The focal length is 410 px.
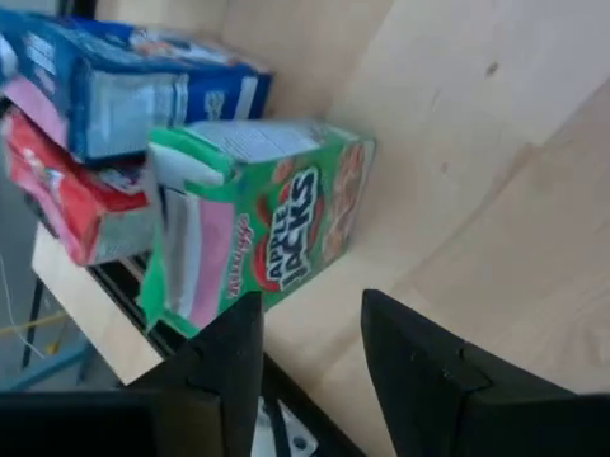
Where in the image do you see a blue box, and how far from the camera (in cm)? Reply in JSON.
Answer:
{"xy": [116, 76], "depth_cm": 16.1}

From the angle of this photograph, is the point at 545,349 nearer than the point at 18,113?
No

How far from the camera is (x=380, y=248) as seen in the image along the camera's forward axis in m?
0.239

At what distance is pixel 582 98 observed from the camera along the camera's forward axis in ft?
0.570

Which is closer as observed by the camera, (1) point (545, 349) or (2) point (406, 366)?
(2) point (406, 366)

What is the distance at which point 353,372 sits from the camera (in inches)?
10.86

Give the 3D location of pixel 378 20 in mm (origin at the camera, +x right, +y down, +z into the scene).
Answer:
(35, -101, 203)

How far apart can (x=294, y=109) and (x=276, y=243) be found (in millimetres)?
107

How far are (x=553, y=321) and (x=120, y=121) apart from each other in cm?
22.0

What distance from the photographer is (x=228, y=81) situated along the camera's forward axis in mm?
209

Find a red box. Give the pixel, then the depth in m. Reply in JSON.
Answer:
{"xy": [70, 197], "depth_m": 0.175}

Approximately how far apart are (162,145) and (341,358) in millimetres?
198

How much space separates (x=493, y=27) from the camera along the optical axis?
0.181 m

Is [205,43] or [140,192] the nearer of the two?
[140,192]

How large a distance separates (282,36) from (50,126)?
13.2 centimetres

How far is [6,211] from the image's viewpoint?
2.344 meters

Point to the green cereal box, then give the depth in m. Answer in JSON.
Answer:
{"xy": [257, 208], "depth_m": 0.143}

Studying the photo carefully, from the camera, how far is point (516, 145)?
0.190 metres

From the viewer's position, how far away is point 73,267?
1.422 ft

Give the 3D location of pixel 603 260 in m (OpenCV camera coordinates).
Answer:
(0.128, 0.014, 0.187)
